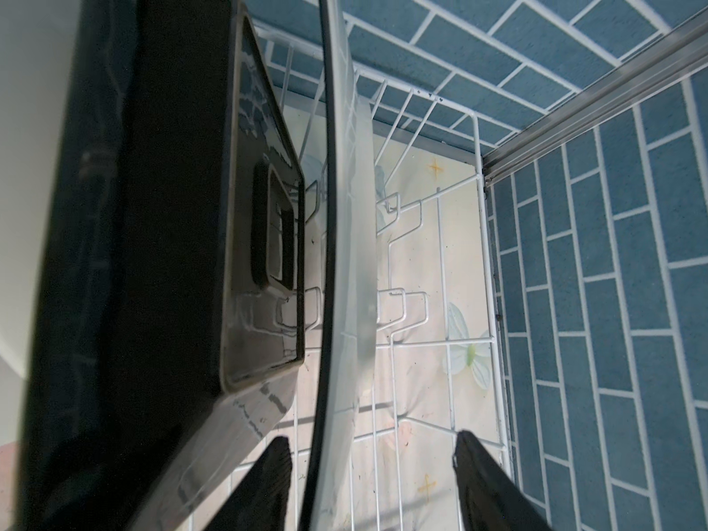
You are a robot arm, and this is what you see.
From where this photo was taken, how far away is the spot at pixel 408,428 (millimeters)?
328
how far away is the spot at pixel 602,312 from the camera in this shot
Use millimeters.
353
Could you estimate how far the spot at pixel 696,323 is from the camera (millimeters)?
279
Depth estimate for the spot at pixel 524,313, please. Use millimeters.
449
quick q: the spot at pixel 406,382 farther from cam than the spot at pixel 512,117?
No.
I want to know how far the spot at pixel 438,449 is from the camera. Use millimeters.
339
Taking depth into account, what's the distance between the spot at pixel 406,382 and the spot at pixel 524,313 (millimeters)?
238
